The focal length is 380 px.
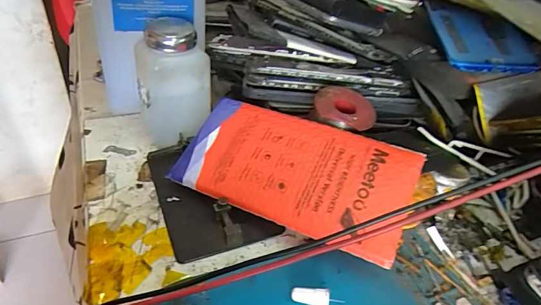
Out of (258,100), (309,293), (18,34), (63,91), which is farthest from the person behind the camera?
(63,91)

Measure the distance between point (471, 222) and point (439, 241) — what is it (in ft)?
0.130

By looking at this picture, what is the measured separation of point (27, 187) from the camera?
56.91 inches

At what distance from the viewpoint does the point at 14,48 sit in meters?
1.161

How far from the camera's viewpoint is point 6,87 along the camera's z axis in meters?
1.229

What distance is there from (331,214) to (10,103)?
4.522 ft

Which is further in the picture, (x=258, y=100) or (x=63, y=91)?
(x=63, y=91)

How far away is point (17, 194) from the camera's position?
4.734 ft

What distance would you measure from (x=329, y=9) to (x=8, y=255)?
55.65 inches

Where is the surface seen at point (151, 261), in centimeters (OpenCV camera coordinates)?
(-7.7, 7.1, 24.7)

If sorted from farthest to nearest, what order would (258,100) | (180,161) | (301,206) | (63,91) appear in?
1. (63,91)
2. (258,100)
3. (180,161)
4. (301,206)

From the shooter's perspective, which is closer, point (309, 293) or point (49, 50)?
point (309, 293)

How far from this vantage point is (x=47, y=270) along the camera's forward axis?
133.4 centimetres

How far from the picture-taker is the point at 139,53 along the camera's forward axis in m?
0.307

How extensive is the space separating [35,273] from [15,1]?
2.918 feet

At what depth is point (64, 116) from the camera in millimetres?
1364

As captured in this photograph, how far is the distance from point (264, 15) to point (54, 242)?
1296 mm

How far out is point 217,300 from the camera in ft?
0.751

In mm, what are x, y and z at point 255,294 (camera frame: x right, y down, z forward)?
(-9, 87, 234)

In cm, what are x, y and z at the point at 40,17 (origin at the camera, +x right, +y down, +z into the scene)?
(-71.9, -42.2, 118.4)

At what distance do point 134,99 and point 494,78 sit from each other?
1.132 ft

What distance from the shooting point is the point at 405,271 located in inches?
10.18

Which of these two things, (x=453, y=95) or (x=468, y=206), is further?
(x=453, y=95)
